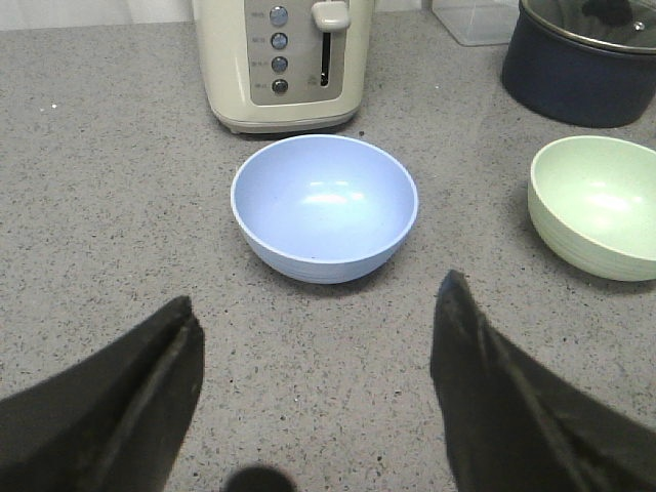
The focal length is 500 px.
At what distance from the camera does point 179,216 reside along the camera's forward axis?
0.41 meters

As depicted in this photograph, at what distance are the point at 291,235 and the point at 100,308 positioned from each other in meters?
0.14

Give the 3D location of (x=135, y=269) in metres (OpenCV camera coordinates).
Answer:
(-0.142, 0.034, 0.371)

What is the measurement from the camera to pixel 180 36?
62.5cm

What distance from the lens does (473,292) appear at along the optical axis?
37.0 cm

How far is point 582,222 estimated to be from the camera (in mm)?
420

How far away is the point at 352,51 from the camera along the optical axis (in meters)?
0.43

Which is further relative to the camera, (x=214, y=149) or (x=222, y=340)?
(x=214, y=149)

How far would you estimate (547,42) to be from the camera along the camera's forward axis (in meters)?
0.49

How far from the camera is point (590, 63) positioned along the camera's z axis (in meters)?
0.48

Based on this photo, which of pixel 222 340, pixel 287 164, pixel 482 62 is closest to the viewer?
pixel 222 340

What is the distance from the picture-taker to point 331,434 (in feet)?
0.97

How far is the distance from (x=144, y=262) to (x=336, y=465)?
20.0cm

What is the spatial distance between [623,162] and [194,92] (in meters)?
0.42

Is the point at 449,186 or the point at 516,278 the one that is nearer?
the point at 516,278

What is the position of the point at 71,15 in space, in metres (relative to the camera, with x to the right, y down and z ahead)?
(-0.314, -0.252, 0.617)

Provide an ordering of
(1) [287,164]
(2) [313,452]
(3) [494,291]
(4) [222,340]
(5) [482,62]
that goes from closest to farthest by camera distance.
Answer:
(2) [313,452] < (4) [222,340] < (3) [494,291] < (1) [287,164] < (5) [482,62]

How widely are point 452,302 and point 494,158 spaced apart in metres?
0.41

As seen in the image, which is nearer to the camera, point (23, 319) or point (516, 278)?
point (23, 319)

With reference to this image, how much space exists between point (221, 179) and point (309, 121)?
99mm

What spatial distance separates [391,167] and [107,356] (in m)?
0.32

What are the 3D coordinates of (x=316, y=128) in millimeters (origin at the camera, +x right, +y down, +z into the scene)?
(-12, -92, 486)

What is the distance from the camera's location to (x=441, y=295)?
0.369 feet
